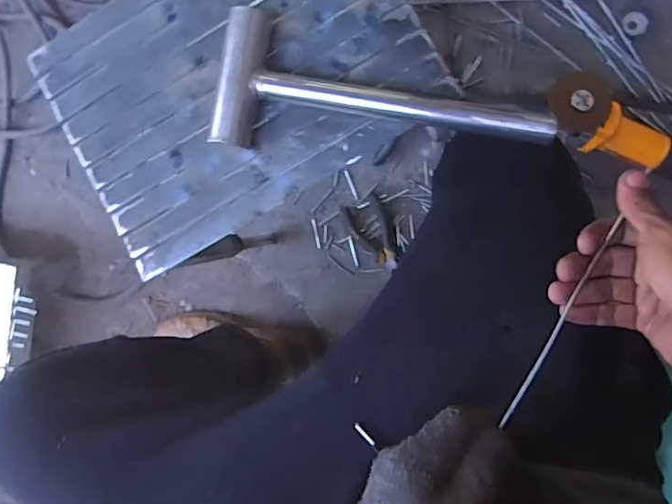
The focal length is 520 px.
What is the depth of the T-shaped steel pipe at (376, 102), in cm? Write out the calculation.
Opposite edges: (218, 72), (556, 129)
True size ~ 29.9 cm
Size in pixels = sqrt((556 - 218)**2 + (129 - 72)**2) = 343 px
Distance from the camera = focal length * true size / size in pixels = 520 * 29.9 / 343 = 45.3 cm
